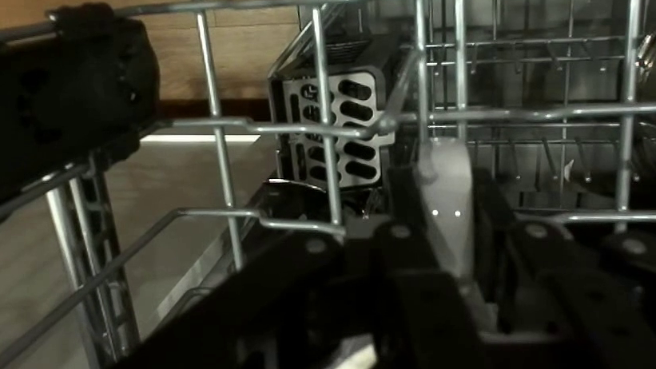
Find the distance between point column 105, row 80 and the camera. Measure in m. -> Approximately 0.212 m.
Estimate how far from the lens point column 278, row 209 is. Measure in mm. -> Estimated at 435 mm.
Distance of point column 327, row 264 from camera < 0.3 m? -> yes
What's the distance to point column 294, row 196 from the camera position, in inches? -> It's roughly 17.6 in from the lens.
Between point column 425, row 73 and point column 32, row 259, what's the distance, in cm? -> Approximately 40.5 cm.
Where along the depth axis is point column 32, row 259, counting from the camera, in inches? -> About 19.3 in.
